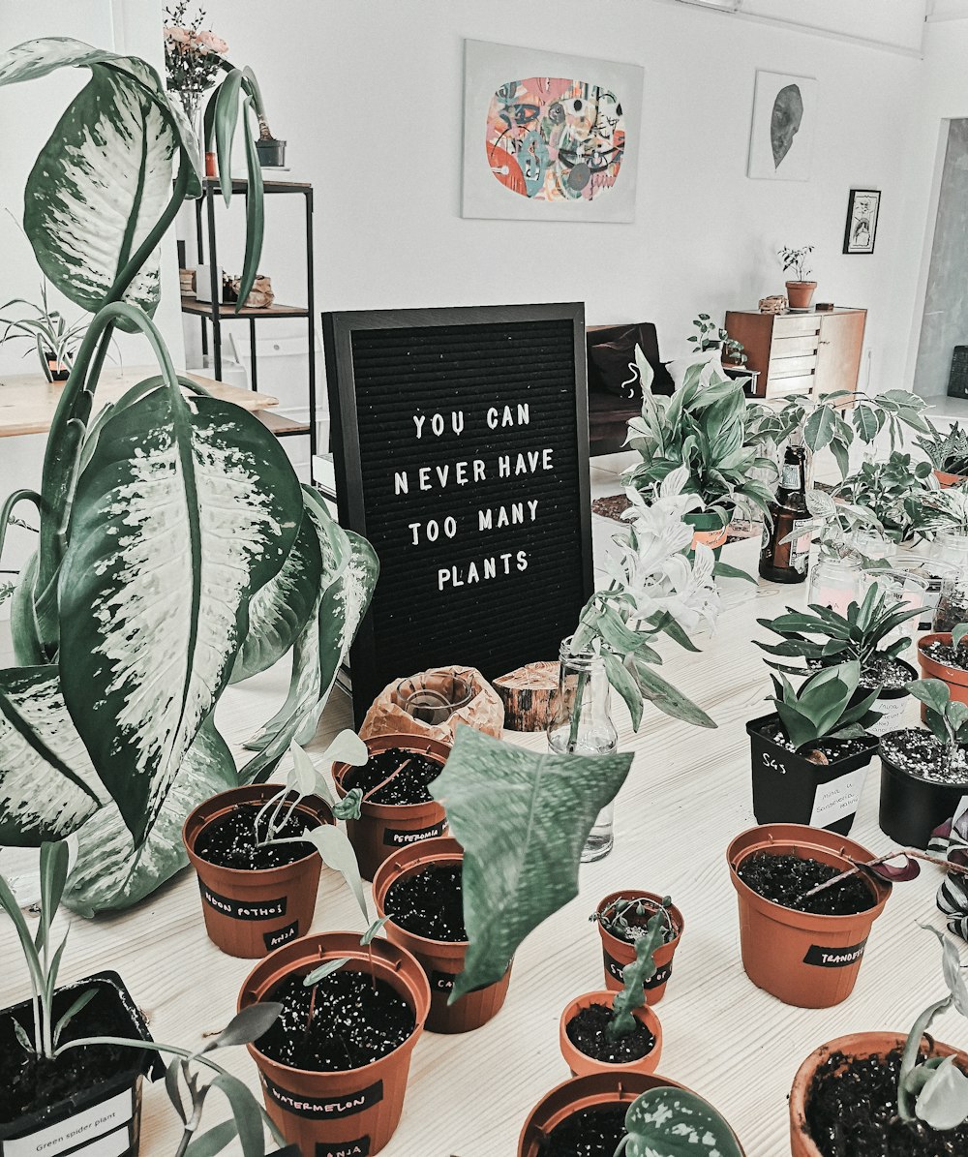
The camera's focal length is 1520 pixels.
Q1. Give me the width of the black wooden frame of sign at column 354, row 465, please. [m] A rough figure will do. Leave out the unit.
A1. 0.3

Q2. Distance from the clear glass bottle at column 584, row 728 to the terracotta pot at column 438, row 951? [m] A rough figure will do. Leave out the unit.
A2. 0.3

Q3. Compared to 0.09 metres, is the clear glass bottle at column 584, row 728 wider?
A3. no

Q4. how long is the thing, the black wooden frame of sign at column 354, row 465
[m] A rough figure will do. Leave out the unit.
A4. 0.5

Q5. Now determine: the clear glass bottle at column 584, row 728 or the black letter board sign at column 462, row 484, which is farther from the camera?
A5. black letter board sign

